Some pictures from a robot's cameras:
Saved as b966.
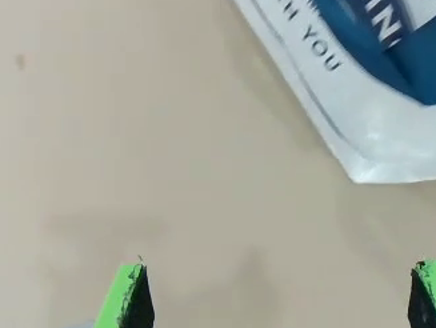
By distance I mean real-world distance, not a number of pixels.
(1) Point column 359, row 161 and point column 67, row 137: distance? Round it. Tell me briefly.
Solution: Close to 0.21 meters.
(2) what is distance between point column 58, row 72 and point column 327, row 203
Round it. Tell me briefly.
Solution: Around 0.22 meters.
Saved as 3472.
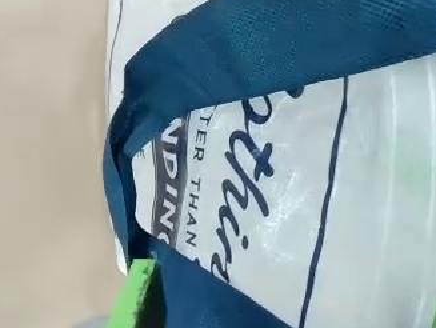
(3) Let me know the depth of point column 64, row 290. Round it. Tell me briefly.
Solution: Approximately 0.38 meters.
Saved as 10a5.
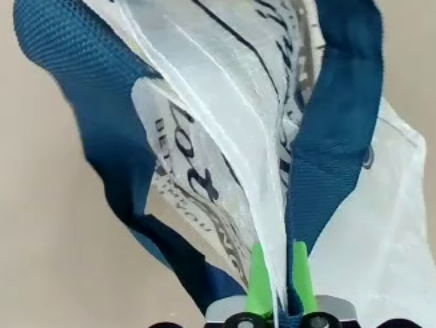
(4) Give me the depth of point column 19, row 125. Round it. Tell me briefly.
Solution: Close to 0.43 meters.
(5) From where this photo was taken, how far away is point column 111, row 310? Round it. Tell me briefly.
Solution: Depth: 0.48 meters.
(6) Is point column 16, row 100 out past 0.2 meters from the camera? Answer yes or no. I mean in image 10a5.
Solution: Yes.
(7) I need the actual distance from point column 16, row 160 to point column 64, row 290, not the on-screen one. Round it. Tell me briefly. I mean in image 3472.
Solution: About 0.11 meters apart.
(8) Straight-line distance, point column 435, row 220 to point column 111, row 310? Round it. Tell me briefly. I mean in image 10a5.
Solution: Just about 0.35 meters.
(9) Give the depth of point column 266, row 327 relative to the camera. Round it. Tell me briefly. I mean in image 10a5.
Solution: 0.10 meters, roughly.
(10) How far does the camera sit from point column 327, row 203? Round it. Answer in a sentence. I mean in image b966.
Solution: It's 0.35 meters away.
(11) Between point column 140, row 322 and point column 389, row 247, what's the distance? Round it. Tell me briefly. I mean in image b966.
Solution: Somewhere around 0.27 meters.
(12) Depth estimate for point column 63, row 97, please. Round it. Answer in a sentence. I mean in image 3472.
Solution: The depth is 0.35 meters.
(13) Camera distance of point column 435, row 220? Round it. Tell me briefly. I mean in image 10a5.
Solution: About 0.47 meters.
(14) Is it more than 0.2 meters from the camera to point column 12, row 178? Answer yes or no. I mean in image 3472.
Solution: Yes.
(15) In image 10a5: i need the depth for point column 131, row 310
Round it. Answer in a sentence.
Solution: I'd estimate 0.47 meters.
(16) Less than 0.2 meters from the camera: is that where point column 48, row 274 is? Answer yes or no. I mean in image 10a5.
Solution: No.
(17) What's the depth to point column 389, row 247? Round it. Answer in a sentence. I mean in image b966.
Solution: The depth is 0.35 meters.
